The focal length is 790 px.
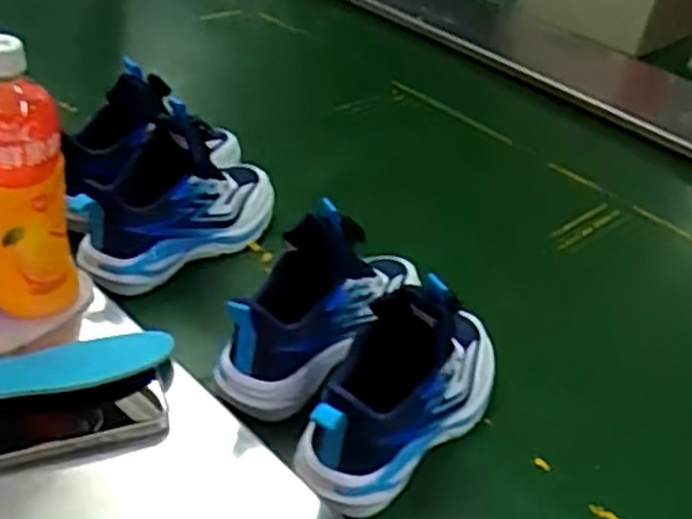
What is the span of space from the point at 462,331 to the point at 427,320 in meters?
0.089

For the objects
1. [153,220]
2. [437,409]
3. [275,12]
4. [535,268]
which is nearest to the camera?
[437,409]

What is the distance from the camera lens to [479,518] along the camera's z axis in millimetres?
576

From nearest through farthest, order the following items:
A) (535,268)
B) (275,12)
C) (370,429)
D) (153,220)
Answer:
(370,429) < (153,220) < (535,268) < (275,12)

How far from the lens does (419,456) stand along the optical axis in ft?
1.910

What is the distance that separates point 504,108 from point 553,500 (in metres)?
0.796

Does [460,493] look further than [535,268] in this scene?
No

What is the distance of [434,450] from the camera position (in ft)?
2.003

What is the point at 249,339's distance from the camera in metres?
0.579

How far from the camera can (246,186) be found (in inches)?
31.73

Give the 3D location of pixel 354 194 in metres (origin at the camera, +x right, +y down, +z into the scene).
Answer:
(0.011, -0.082, 1.011)

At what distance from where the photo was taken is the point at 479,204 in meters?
1.050

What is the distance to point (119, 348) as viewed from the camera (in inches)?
23.90

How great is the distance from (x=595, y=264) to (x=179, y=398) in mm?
718

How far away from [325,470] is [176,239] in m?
0.292

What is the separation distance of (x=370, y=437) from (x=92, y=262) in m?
0.314

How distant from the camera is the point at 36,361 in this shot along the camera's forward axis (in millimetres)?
586

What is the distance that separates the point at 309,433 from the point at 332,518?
6.4cm

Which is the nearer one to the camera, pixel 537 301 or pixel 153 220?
pixel 153 220

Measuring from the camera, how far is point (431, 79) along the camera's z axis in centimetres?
123.9

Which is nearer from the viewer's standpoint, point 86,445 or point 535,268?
point 86,445

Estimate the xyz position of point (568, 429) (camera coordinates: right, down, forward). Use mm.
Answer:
(188, 144, 656)

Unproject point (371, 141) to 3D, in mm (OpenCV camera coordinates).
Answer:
(31, -138, 935)
